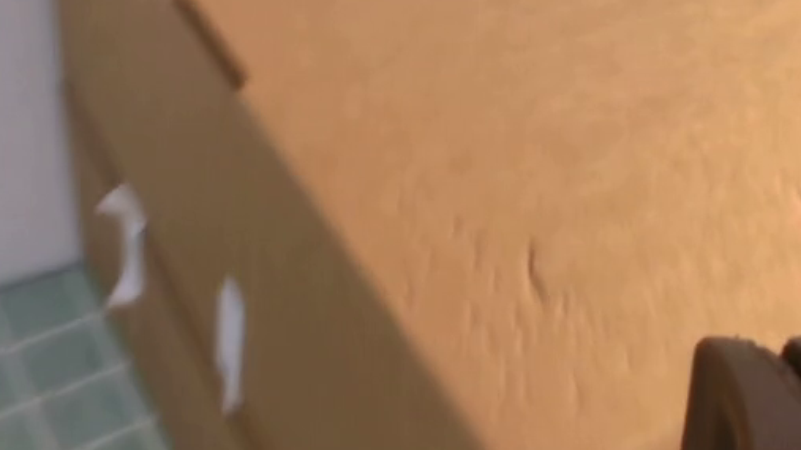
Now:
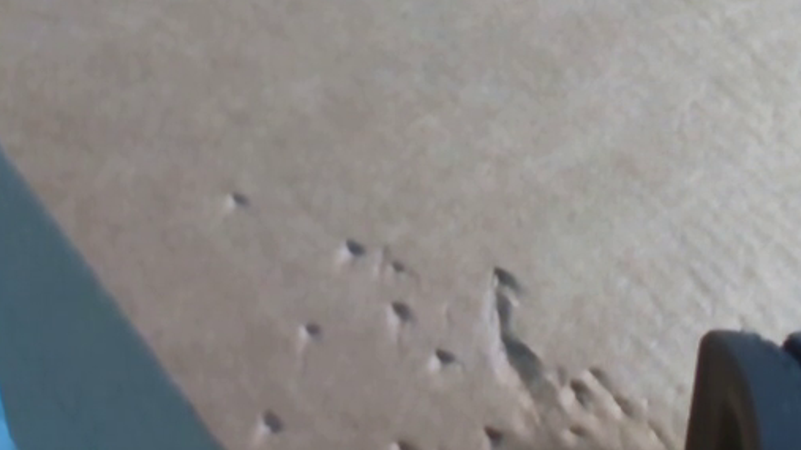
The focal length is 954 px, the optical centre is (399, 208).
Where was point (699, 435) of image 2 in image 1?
on the gripper
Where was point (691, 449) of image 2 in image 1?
on the gripper
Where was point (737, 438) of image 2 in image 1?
on the gripper
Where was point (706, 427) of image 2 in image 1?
on the gripper
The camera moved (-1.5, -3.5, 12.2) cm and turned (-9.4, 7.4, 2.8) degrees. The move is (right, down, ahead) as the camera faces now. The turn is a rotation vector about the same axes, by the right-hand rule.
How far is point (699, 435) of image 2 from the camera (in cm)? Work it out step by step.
Match in image 1: it moves with the camera, so can't triangulate
Depth by eye ≈ 11.5 cm
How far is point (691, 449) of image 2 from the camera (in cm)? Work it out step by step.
Match in image 1: it moves with the camera, so can't triangulate
Depth by eye ≈ 11.6 cm
